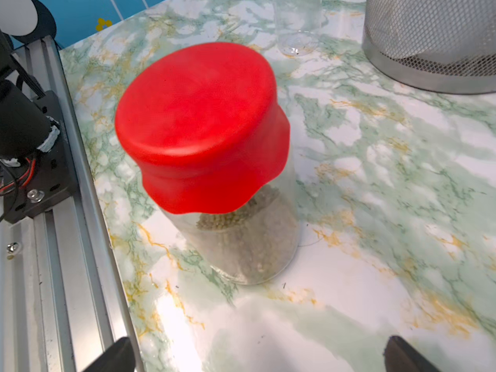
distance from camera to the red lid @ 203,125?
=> The camera is 8.9 centimeters from the red lid @ 203,125.
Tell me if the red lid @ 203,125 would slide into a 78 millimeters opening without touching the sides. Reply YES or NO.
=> YES
